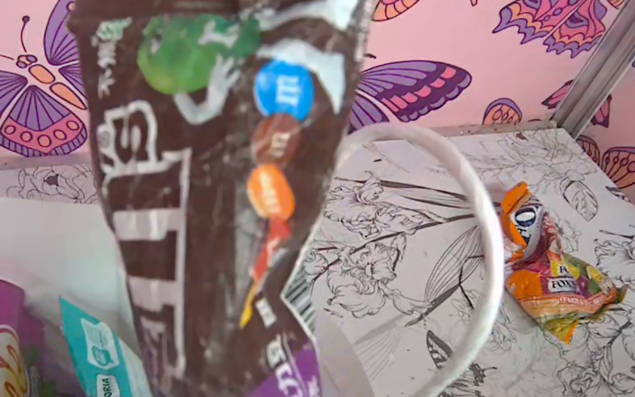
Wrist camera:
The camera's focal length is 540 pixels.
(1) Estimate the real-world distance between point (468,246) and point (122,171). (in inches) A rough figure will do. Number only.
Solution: 23
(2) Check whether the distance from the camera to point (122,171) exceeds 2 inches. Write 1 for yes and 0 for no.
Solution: 1
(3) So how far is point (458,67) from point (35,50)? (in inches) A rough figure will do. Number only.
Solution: 20
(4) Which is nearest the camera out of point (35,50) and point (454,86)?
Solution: point (35,50)
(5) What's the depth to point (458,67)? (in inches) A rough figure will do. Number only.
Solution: 28
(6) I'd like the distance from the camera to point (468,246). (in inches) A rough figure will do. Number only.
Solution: 25
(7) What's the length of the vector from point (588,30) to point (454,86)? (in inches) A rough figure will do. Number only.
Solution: 8
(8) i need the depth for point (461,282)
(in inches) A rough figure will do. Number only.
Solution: 23
